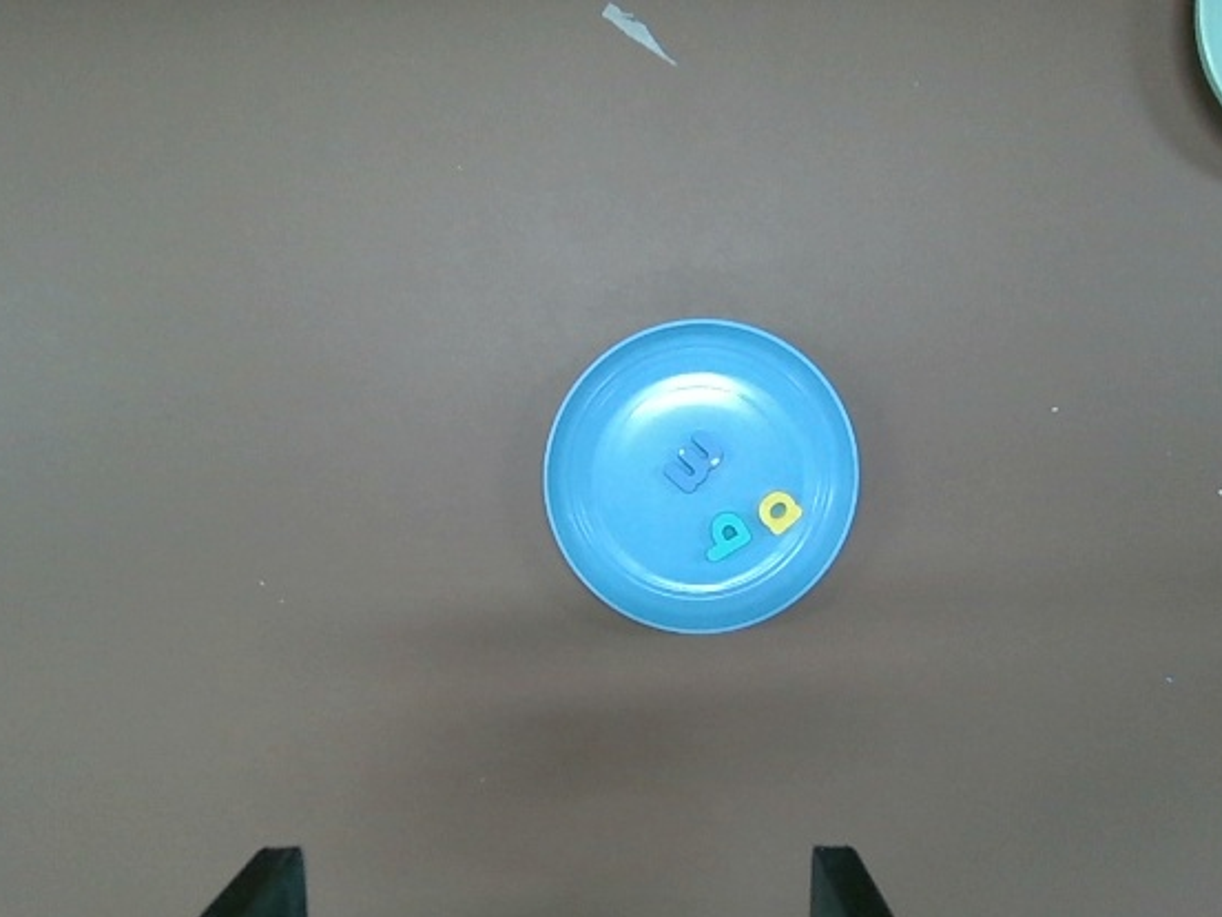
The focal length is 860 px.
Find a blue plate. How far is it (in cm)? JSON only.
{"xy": [700, 455], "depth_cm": 55.3}
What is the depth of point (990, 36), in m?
0.521
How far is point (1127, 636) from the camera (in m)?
0.573
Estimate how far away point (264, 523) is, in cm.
57.6
